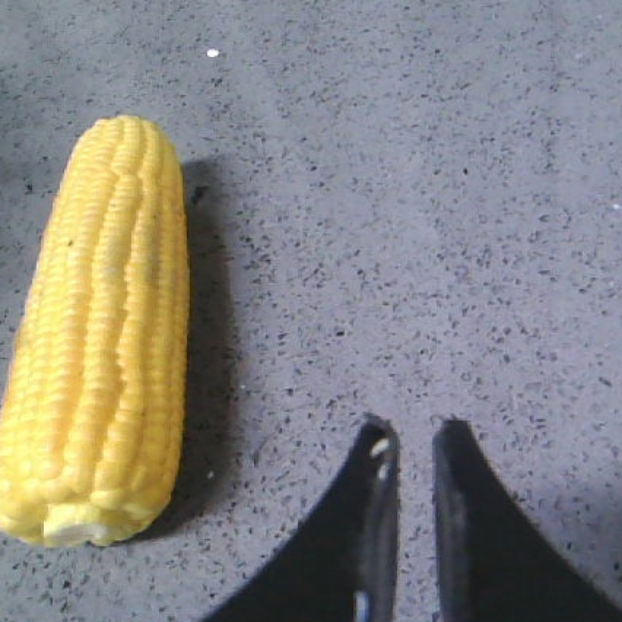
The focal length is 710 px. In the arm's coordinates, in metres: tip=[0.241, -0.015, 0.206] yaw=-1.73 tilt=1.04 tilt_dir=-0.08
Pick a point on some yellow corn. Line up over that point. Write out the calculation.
Yellow corn: at (85, 441)
Where the gripper would land: (471, 617)
Error right in the picture: about -0.092 m
Error up in the picture: about 0.036 m
Picture right, in the arm's axes = (cos(yaw), sin(yaw)) = (cos(-1.73), sin(-1.73)) = (-0.159, -0.987)
Picture up, in the arm's axes = (-sin(yaw), cos(yaw)) = (0.987, -0.159)
Move = error right * picture right + error up * picture up = -0.092 * (-0.159, -0.987) + 0.036 * (0.987, -0.159) = (0.050, 0.085) m
New position = tip + move = (0.241, -0.015) + (0.050, 0.085) = (0.291, 0.070) m
Distance to move = sqrt(0.050^2 + 0.085^2) = 0.099 m
Already lined up (within 0.02 m)? 0.099 >= 0.02, so no
